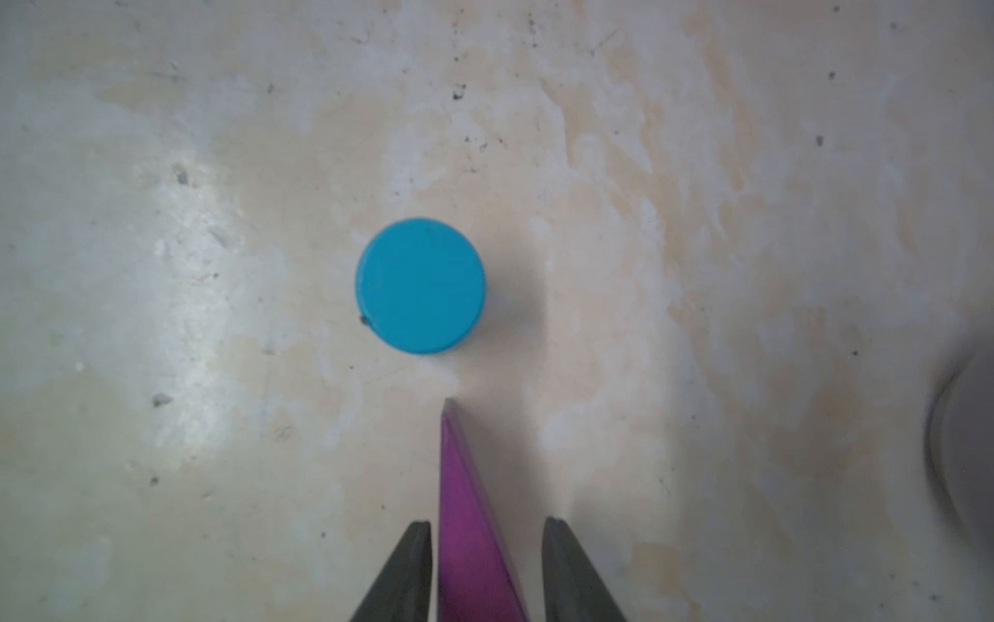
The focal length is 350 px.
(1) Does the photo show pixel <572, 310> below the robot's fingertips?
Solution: No.
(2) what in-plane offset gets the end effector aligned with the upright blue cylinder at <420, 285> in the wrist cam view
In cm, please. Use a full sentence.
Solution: The lateral and vertical move bringing the gripper in line with the upright blue cylinder at <420, 285> is 1.7 cm left and 6.0 cm up.
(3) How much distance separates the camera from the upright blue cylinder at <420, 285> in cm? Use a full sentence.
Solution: The distance between the lens and the upright blue cylinder at <420, 285> is 8.0 cm.
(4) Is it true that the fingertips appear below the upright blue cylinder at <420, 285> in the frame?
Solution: Yes.
